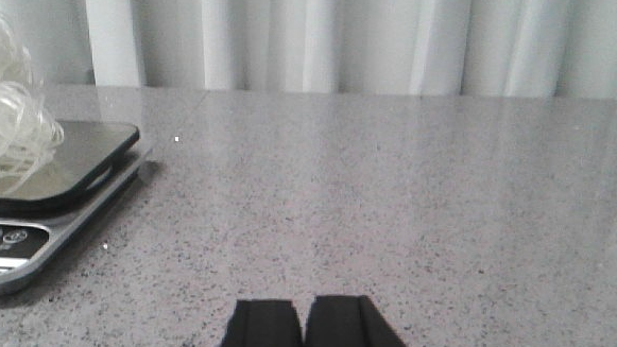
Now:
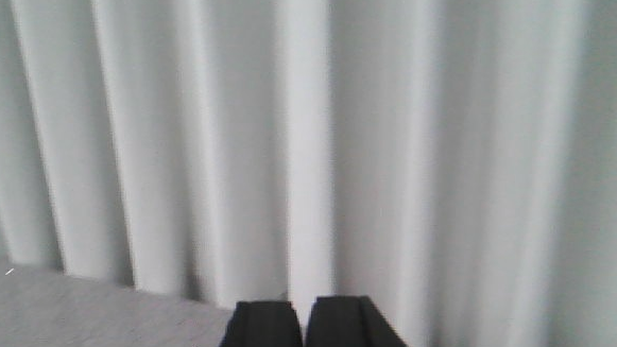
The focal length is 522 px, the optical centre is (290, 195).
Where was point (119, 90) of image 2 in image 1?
out of view
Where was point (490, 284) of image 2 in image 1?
[289, 12]
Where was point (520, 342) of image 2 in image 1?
[320, 60]
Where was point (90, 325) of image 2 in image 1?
out of view
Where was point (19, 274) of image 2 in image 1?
out of view
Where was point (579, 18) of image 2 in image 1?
out of view
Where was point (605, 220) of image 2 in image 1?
out of view
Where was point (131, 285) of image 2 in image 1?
out of view
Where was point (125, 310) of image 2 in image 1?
out of view
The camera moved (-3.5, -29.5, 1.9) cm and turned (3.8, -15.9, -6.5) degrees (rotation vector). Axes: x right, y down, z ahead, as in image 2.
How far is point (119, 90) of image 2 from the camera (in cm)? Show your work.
Same point in image 1: out of view, so can't triangulate
Depth by eye ≈ 69.0 cm
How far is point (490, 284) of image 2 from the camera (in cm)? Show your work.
Same point in image 1: (289, 12)
Lens distortion: small
With the camera's turn undone = (289, 12) rotated by (-3.8, 15.9, 6.5) degrees = (456, 52)
Parallax in y = 52 - 284 = -232 px
Pixels from centre = 52 - 195 = -143 px
Depth = (focal length × move down - pixels from centre × move ahead) / parallax = (522 × (-29.5) - (-143) × 1.9) / (-232) = (-15399 - (-271.7)) / (-232) = -15127.3 / (-232) = 65.2 cm
